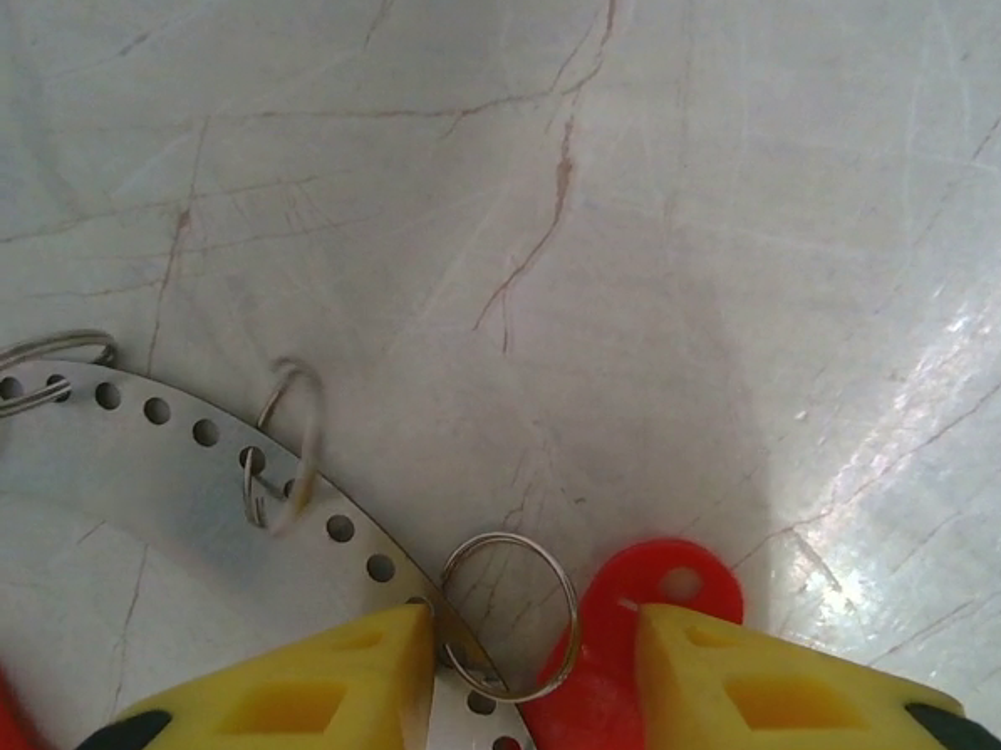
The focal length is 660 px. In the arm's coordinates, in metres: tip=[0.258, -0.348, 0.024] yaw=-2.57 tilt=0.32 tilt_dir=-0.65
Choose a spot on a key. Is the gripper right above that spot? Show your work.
Key: pixel (634, 578)
Where the gripper would land: (536, 621)
Offset right in the image ≈ 0.015 m
Offset up in the image ≈ 0.008 m
Image right, in the arm's axes = (cos(yaw), sin(yaw)) = (cos(-2.57), sin(-2.57)) = (-0.841, -0.541)
Image up, in the arm's axes = (-sin(yaw), cos(yaw)) = (0.541, -0.841)
Move = offset right × image right + offset up × image up = 0.015 × (-0.841, -0.541) + 0.008 × (0.541, -0.841) = (-0.008, -0.015) m
Target = tip + move = (0.258, -0.348) + (-0.008, -0.015) = (0.250, -0.363) m
Length of the move = √((-0.008)² + (-0.015)²) = 0.017 m
Lined up (within 0.02 m)? 0.017 < 0.02, so yes
